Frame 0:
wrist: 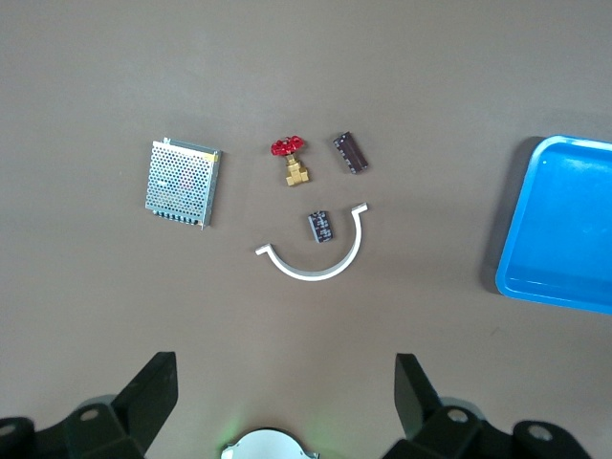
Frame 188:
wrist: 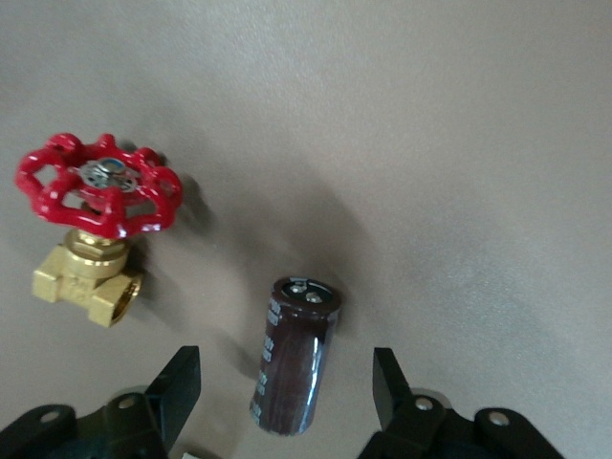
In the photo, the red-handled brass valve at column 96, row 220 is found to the left of the gripper.
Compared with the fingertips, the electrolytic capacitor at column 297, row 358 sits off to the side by 0.2 inches right.
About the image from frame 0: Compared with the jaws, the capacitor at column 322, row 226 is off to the right.
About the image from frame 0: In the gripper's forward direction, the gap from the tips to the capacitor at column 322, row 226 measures 17.5 inches.
